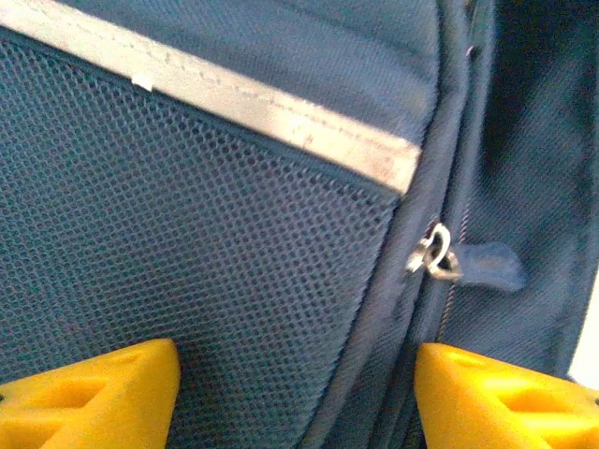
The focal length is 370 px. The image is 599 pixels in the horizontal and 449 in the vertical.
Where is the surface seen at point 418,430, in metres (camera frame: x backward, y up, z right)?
(-0.098, -0.055, 0.034)

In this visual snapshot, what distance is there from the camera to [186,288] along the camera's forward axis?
0.313 ft

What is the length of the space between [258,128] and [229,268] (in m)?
0.04

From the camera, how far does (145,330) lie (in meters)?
0.10

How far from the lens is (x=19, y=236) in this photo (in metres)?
0.10

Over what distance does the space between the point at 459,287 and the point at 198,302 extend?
0.237 ft

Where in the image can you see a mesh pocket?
[206, 271]

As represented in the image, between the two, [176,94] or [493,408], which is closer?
[493,408]

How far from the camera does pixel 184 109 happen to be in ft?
0.30

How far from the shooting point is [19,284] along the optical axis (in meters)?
0.10

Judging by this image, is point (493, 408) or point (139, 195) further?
point (139, 195)

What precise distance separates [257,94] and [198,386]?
76 mm

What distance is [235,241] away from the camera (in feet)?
0.30

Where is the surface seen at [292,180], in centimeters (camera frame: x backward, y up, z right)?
(-8.8, 1.1, 0.0)

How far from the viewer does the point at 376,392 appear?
9.5 centimetres

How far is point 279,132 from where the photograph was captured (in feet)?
0.28

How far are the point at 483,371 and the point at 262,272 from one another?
0.05 m
